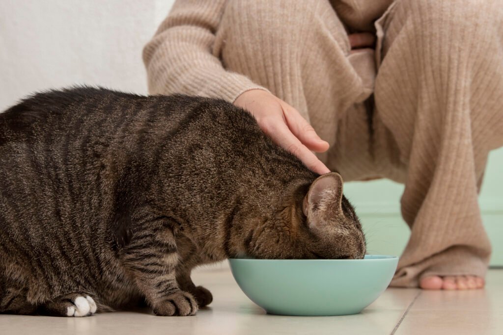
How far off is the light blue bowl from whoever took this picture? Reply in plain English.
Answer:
It's about 86.3 cm away.
